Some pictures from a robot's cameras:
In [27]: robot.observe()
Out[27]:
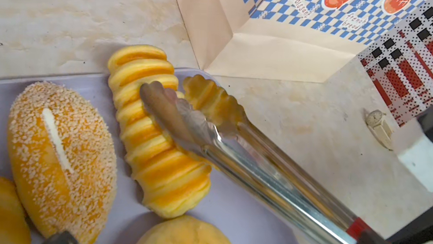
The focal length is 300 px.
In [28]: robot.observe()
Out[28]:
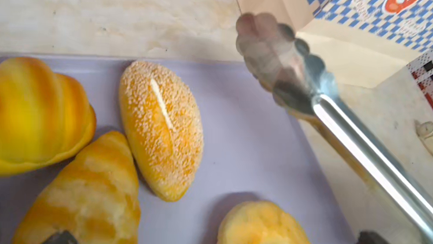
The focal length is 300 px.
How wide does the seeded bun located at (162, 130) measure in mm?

That'd be about 58 mm.

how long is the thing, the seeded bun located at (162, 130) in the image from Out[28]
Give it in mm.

close to 104 mm

